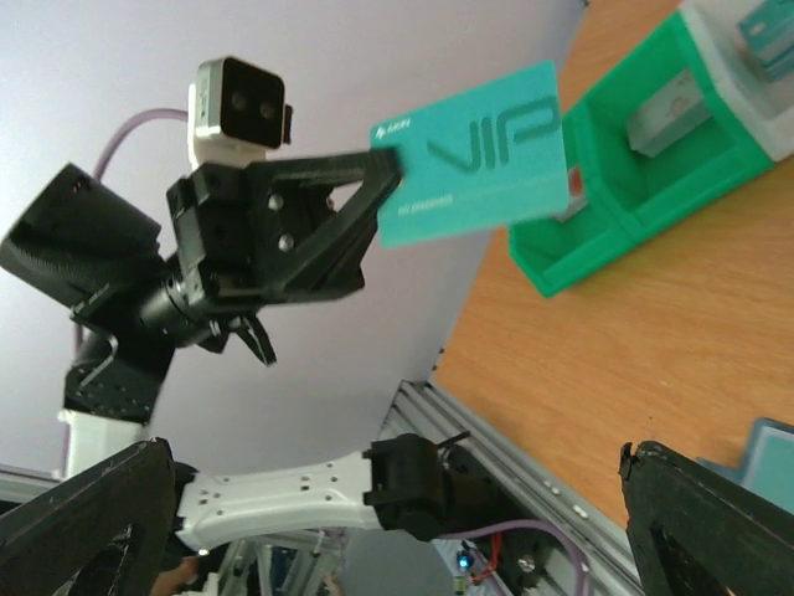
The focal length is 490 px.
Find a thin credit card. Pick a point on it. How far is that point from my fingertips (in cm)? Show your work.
Where the fingertips would meet: at (396, 467), depth ≈ 9.5 cm
Thin credit card: at (480, 152), depth ≈ 18.6 cm
Forward = object depth − fingertip depth = 18.6 − 9.5 = 9.1 cm
Right of the fingertips ≈ 3.3 cm
Down from the fingertips ≈ -8.8 cm
Straight-line distance = √(forward² + right² + down²) = √(9.1² + 3.3² + (-8.8)²) = 13.1 cm
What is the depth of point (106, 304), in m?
0.29
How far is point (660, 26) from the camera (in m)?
0.46
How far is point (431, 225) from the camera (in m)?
0.20
